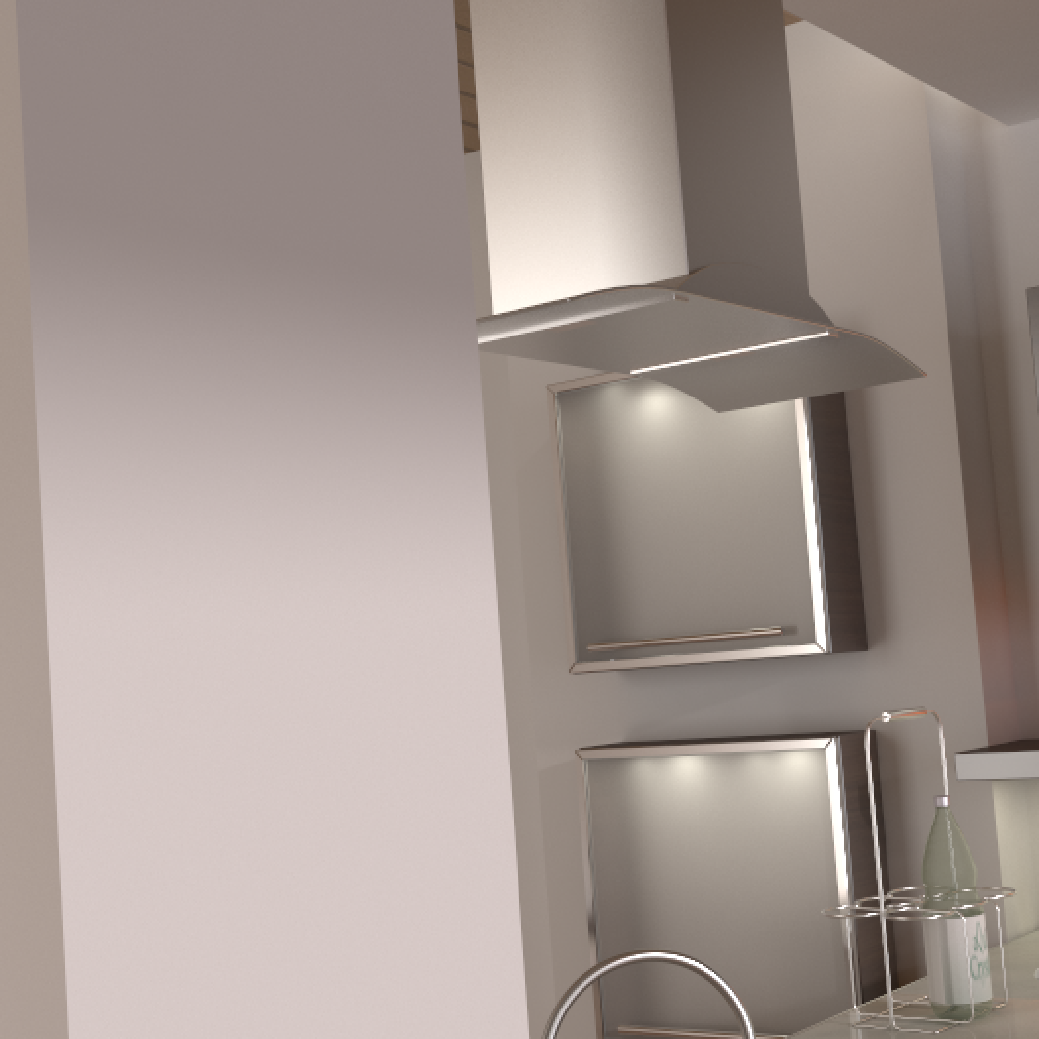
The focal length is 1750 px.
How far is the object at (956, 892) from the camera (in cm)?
257.0
